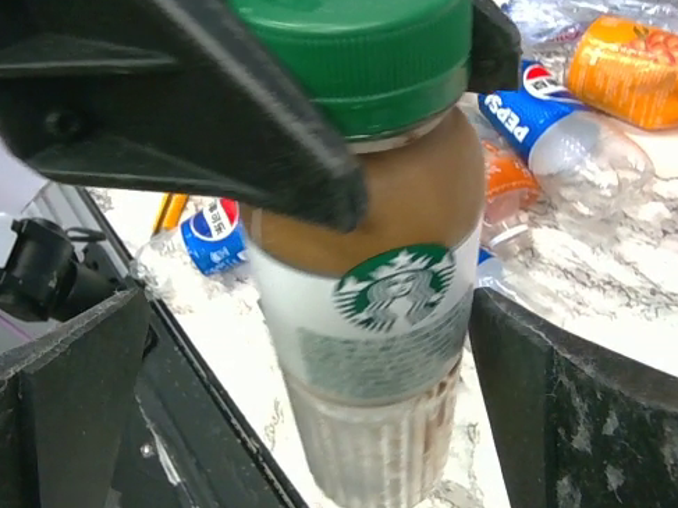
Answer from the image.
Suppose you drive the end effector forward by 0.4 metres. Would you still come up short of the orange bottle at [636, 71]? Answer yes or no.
no

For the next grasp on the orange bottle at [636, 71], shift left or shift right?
right

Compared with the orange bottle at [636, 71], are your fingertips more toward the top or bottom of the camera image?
bottom

